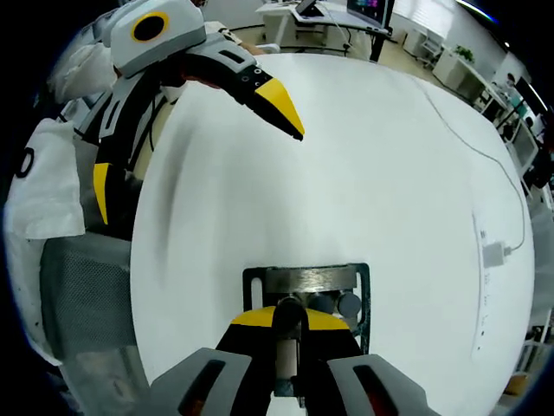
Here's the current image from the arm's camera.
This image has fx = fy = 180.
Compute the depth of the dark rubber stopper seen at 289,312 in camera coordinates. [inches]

4.2

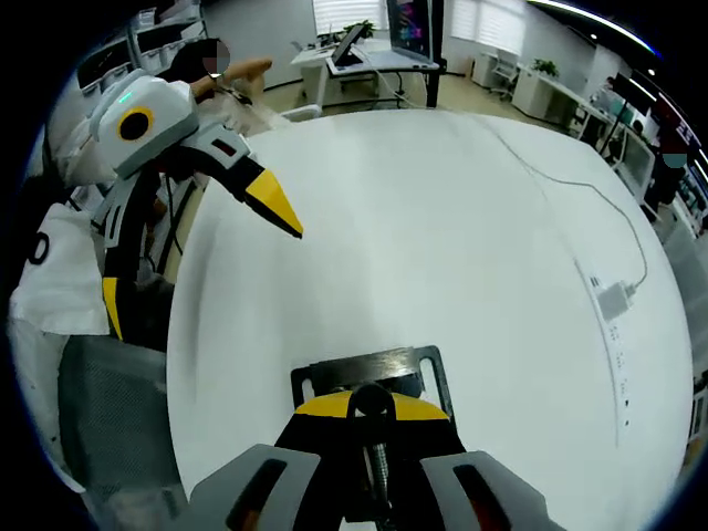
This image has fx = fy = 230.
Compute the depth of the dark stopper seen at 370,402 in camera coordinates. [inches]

4.2

